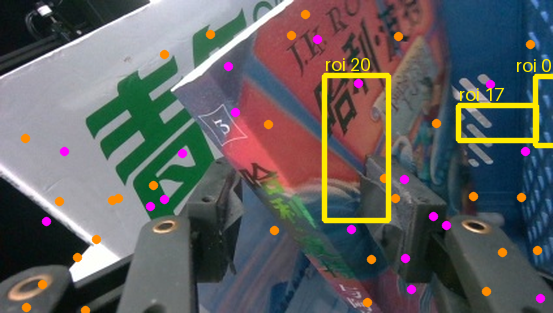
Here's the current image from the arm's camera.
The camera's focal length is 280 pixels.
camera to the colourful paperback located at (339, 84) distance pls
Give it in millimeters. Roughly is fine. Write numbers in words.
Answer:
ninety millimetres
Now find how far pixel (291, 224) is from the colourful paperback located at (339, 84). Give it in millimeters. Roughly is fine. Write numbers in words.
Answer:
forty-six millimetres
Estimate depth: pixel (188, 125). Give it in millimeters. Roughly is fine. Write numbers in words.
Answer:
one hundred ten millimetres
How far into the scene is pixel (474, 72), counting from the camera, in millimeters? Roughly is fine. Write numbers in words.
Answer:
one hundred ninety-two millimetres
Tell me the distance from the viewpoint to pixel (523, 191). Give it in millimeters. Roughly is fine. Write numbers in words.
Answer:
two hundred eighteen millimetres
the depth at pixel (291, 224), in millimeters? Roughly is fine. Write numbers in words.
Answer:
eighty-three millimetres
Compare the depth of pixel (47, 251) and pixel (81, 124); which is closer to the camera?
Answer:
pixel (81, 124)
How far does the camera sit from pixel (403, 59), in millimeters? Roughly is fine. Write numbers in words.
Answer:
one hundred thirty-eight millimetres
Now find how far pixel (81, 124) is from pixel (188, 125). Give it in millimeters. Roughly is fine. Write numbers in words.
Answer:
thirty-six millimetres
